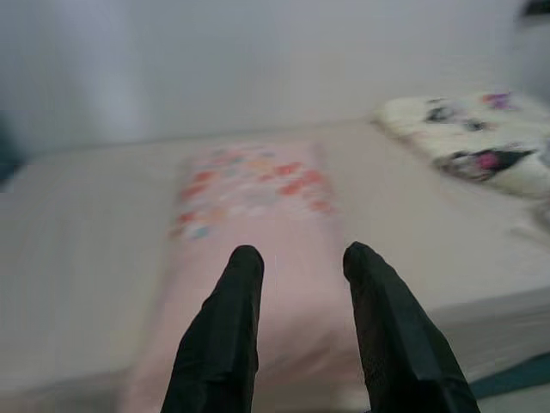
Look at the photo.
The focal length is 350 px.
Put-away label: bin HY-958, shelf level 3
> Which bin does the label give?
The label gives bin HY-958.
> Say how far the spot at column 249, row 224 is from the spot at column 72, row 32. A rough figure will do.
As the crow flies, the spot at column 249, row 224 to the spot at column 72, row 32 is 81 cm.
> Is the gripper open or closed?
It is open
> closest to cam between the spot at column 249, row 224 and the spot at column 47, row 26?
Depth-wise, of the spot at column 249, row 224 and the spot at column 47, row 26, the nearer is the spot at column 249, row 224.
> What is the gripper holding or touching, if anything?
There is nothing held between the gripper's fingers.
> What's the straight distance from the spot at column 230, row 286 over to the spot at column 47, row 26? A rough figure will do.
The actual distance between the spot at column 230, row 286 and the spot at column 47, row 26 is close to 116 cm.
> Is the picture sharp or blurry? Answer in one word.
Blurry
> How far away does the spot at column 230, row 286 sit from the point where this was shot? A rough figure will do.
Seen from the camera, the spot at column 230, row 286 lies at a depth of 8 cm.
